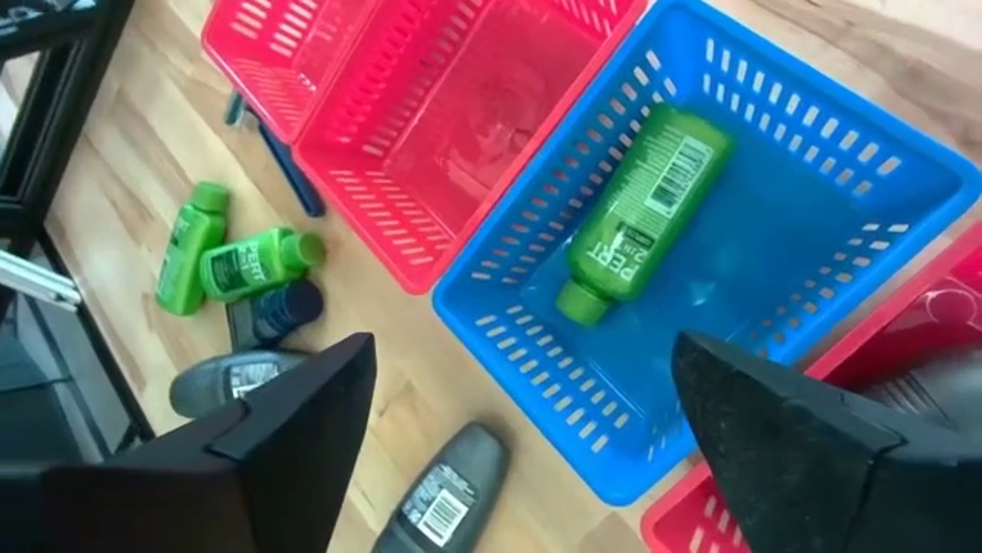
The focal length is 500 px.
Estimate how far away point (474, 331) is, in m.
0.211
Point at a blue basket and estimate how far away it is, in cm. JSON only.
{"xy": [840, 191], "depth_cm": 19.2}
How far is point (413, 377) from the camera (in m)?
0.293
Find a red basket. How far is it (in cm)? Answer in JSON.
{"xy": [925, 321], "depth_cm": 18.0}
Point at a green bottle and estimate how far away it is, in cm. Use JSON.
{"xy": [663, 178], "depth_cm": 19.9}
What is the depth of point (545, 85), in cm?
25.3
